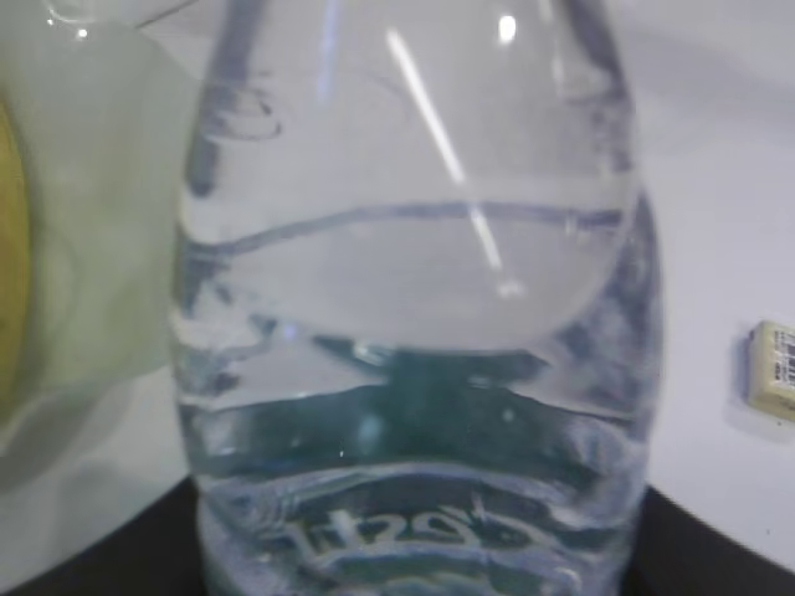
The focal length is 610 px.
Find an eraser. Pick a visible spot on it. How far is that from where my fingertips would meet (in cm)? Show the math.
Where the fingertips would meet: at (410, 437), depth: about 12.0 cm
Eraser: at (772, 368), depth: about 21.3 cm
Ahead = object depth - fingertip depth = 21.3 - 12.0 = 9.3 cm
Right of the fingertips: about 12.7 cm
Down from the fingertips: about 0.0 cm
Total distance = sqrt(ahead^2 + right^2 + down^2) = sqrt(9.3^2 + 12.7^2 + 0.0^2) = 15.7 cm
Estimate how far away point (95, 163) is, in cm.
25.6
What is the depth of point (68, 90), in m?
0.290
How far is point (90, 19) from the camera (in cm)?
32.8
